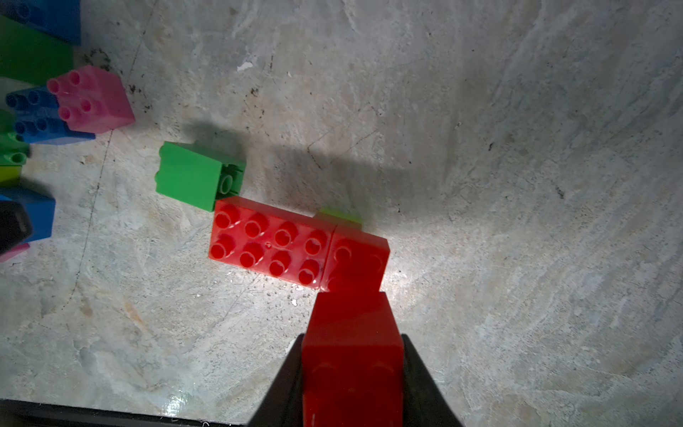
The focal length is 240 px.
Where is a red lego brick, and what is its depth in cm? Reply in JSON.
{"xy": [352, 347], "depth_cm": 7.3}
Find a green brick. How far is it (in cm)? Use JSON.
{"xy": [200, 175], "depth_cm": 14.9}
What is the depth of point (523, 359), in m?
0.197
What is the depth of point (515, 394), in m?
0.203
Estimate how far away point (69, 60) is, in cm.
17.0
